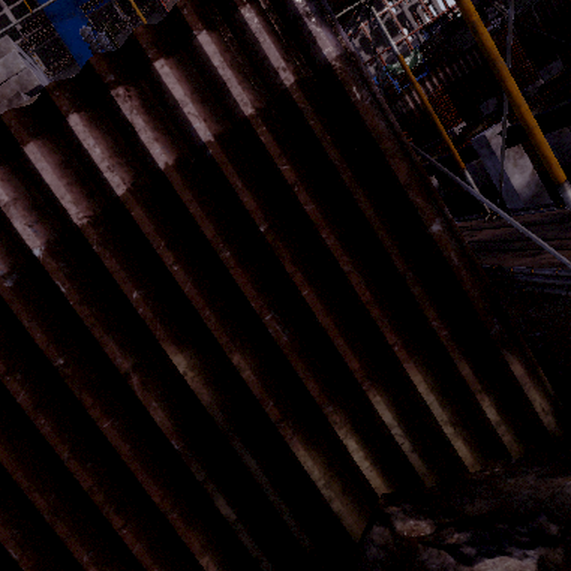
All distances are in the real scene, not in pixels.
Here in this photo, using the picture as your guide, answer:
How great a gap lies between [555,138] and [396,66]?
16.5 meters

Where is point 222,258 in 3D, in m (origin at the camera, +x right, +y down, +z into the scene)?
(-0.65, -0.27, 4.89)

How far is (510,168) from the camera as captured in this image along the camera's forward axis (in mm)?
10899

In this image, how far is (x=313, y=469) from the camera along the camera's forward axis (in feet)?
16.9

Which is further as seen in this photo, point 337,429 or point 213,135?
point 337,429

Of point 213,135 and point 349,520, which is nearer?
point 213,135

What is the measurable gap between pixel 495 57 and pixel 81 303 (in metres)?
4.20

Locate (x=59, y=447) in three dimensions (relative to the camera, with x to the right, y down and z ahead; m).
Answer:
(-2.32, 1.66, 4.78)

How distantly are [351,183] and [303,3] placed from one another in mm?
1817

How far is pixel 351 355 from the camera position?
16.8 ft

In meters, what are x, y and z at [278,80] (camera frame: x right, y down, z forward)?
(-0.08, -2.06, 4.88)

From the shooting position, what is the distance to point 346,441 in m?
5.19

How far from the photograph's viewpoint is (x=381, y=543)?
4.86 meters

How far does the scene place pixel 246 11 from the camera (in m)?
4.77

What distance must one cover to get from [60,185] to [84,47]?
64.8 metres

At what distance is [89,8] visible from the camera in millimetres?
59685

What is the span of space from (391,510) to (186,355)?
108 inches

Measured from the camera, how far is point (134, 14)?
59179 mm

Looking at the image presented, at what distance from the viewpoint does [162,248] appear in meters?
4.80

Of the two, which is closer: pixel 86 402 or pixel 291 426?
pixel 86 402

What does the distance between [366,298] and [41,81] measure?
6418mm
